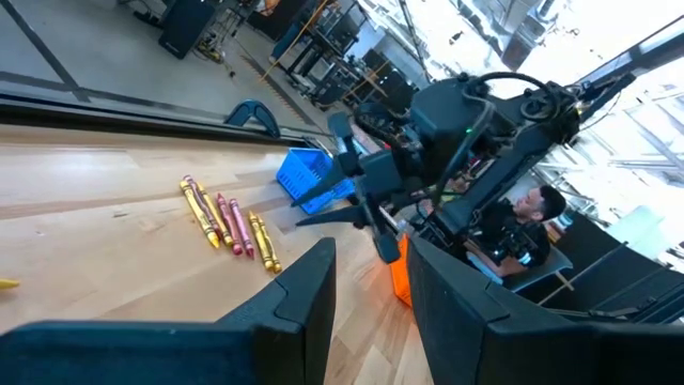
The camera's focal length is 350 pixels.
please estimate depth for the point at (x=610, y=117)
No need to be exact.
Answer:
3.6 m.
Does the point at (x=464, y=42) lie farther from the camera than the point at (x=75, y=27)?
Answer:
Yes.
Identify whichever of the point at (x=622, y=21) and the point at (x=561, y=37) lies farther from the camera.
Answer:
The point at (x=561, y=37).
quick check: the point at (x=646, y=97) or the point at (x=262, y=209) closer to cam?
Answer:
The point at (x=262, y=209).
